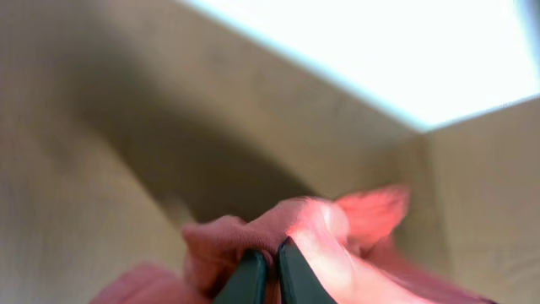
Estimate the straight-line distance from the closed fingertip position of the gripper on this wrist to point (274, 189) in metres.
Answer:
0.41

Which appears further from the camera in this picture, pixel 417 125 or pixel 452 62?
pixel 417 125

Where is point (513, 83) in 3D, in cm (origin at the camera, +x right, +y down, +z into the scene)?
(67.5, -19.4, 75.9)

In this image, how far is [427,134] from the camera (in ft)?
3.32

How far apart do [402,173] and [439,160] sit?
207 millimetres

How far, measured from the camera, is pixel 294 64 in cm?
64.4

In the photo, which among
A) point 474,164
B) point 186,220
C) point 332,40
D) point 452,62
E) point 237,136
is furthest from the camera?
point 474,164

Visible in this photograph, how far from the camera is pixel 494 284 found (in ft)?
2.62

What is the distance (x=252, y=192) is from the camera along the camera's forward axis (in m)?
0.47

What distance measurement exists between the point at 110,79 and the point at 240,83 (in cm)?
22.4

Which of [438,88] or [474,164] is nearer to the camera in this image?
[438,88]

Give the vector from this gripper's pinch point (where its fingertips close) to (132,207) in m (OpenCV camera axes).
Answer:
(-0.174, 0.035, 0.247)

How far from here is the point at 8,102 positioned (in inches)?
11.54

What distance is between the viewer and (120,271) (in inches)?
12.39

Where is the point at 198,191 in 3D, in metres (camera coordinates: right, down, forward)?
(-0.109, 0.057, 0.406)

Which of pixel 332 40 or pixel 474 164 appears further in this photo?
pixel 474 164

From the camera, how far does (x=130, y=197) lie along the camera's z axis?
1.128 feet

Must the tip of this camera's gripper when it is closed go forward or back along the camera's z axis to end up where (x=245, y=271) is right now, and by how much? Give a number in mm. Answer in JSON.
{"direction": "back", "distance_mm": 29}

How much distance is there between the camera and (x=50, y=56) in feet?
1.08

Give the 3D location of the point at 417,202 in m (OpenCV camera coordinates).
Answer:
(0.464, 0.160, 0.874)

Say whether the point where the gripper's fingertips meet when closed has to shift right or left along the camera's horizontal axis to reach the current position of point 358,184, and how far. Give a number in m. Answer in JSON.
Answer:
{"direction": "right", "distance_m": 0.215}

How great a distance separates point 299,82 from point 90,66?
16.60 inches

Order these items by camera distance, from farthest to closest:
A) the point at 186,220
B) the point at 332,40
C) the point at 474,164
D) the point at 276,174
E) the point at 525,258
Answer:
the point at 474,164
the point at 525,258
the point at 332,40
the point at 276,174
the point at 186,220

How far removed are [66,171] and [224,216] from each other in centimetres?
21.1

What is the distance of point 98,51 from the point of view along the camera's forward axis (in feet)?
1.21

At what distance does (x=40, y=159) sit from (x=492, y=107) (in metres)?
1.14

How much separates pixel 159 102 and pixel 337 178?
0.42m
